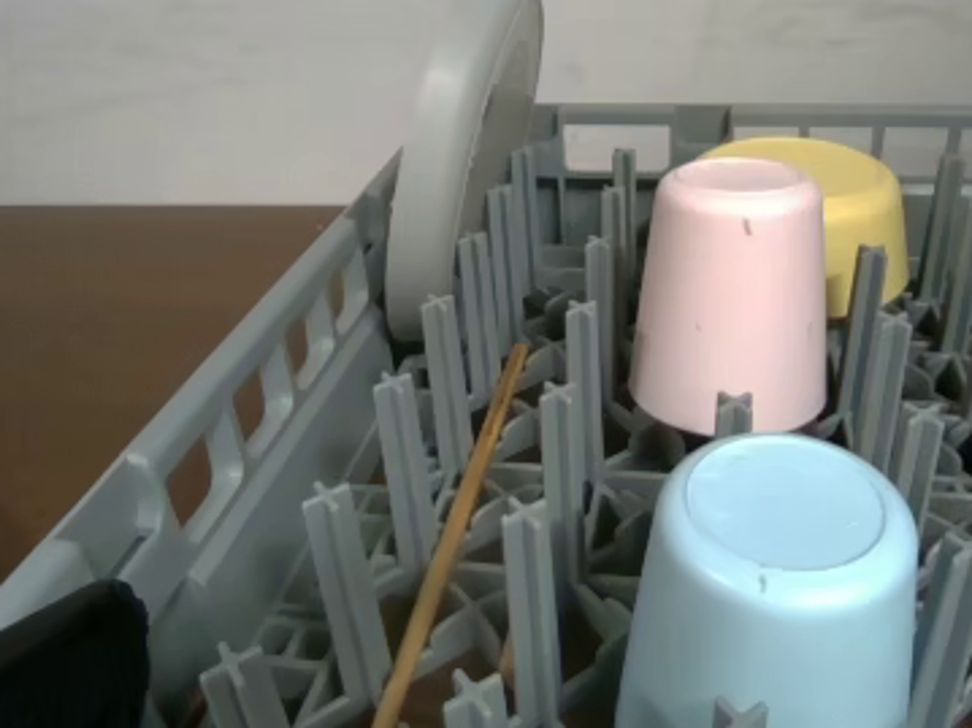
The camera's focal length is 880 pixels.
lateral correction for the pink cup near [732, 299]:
right
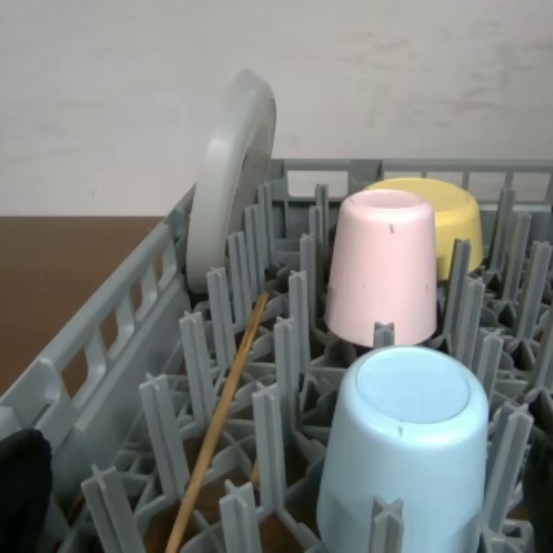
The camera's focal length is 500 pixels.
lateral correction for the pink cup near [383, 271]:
right
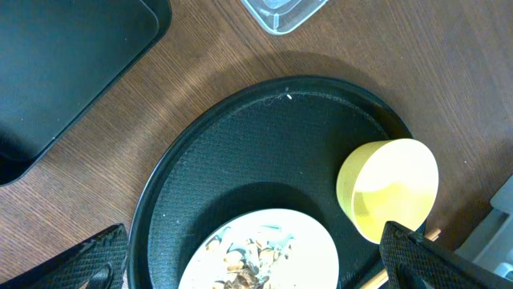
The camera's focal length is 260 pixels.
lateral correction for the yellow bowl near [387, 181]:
right
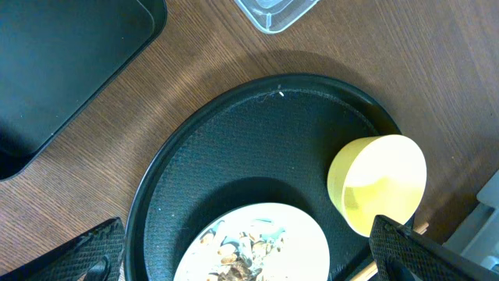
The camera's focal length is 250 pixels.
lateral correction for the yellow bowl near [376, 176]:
right
